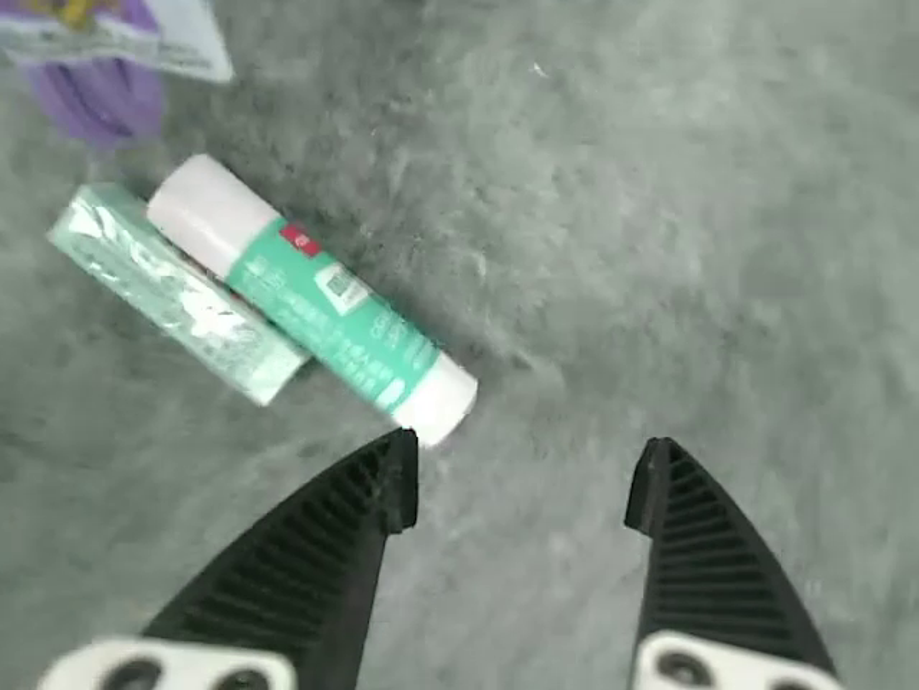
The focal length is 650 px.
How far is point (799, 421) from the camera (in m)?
0.17
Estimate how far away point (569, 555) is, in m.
0.18
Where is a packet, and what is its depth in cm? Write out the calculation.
Location: (180, 308)
Edges: (70, 201), (290, 379)
Size in pixels = √((290 - 70)² + (379 - 201)²) = 283 px
Actual size ≈ 5.9 cm
Distance from the camera = focal length · actual size / size in pixels = 650 · 5.9 / 283 = 13.6 cm
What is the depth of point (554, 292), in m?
0.16
